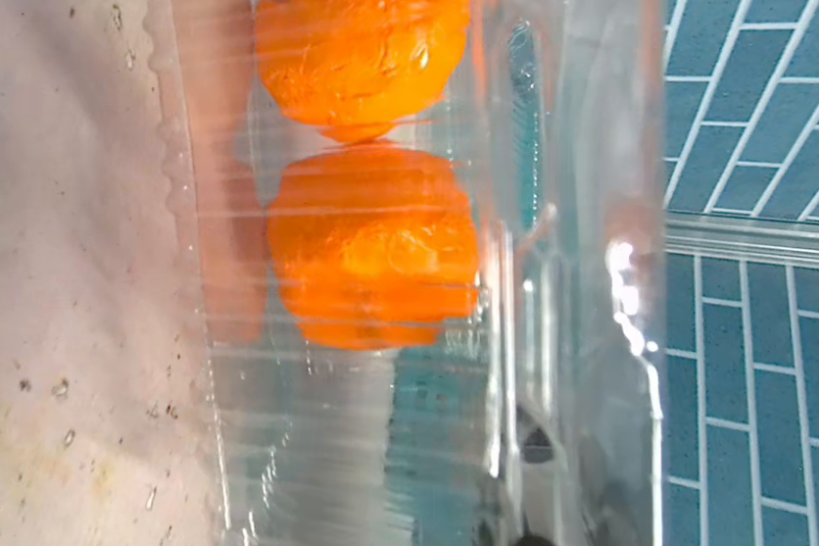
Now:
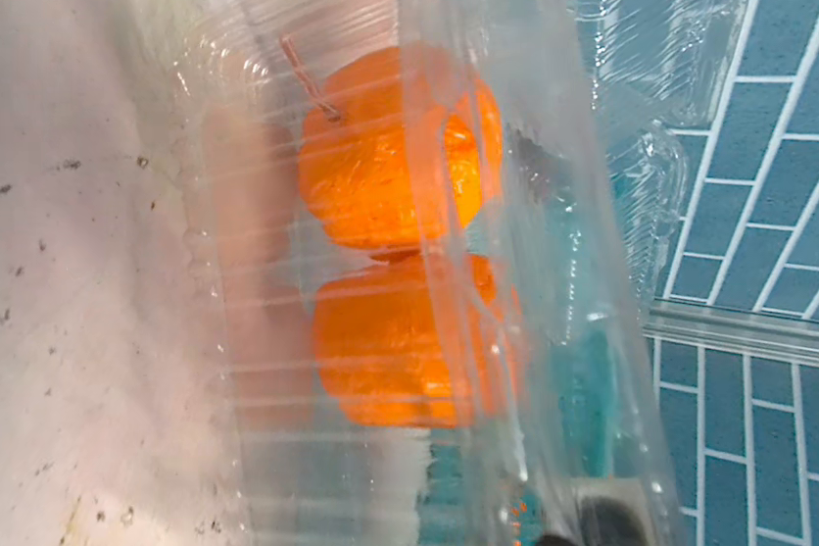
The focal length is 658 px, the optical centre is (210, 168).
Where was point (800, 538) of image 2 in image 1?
[747, 424]
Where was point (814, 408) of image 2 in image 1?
[760, 302]
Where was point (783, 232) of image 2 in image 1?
[736, 129]
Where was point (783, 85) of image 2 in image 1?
out of view
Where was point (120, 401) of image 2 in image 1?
[42, 248]
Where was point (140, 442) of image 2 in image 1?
[73, 302]
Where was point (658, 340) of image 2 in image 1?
hidden
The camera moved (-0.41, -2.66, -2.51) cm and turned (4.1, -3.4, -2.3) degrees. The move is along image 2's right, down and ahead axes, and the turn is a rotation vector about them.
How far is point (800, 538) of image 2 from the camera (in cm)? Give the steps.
In image 1: (747, 424)
Lens distortion: small, but non-square pixels can throw off triangulation
Depth by eye: about 63.5 cm
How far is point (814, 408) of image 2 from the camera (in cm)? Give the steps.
In image 1: (760, 302)
Lens distortion: small, but non-square pixels can throw off triangulation
Depth by eye: about 69.3 cm
